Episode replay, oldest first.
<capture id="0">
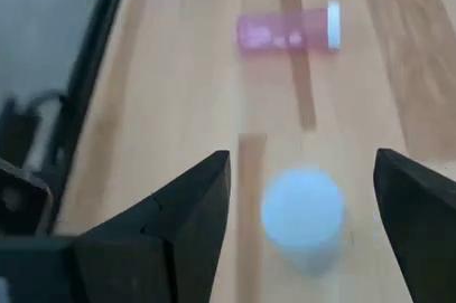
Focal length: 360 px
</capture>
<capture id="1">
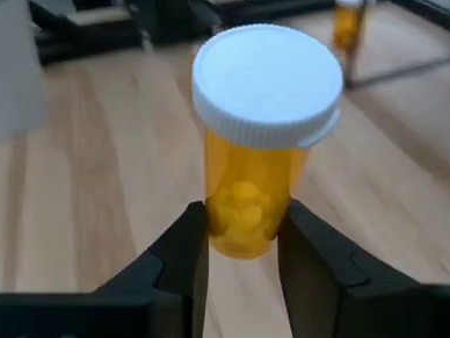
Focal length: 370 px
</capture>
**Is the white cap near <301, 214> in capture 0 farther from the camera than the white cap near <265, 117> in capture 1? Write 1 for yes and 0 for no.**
1

